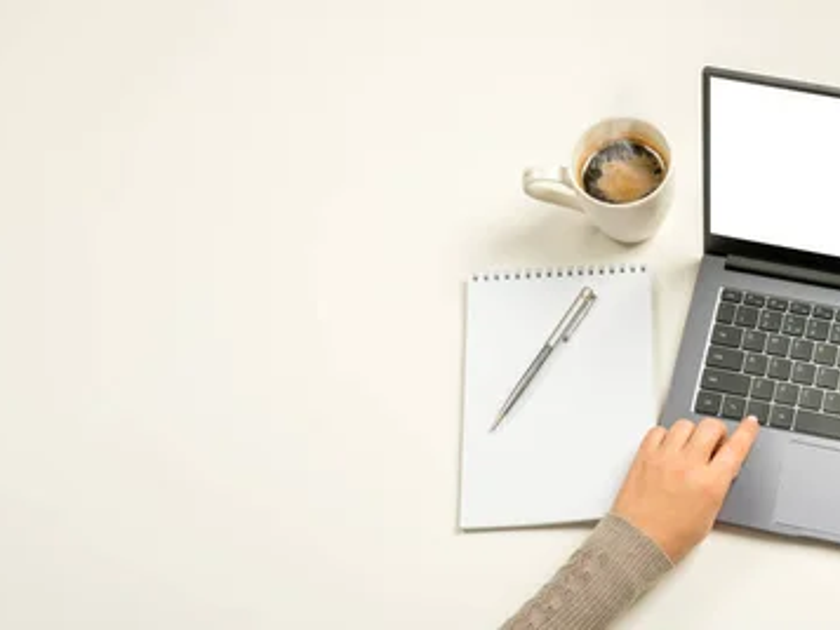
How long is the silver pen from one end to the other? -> 0.14m
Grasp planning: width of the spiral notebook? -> 0.15m
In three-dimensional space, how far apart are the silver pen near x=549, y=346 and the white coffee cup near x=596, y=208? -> 0.12m
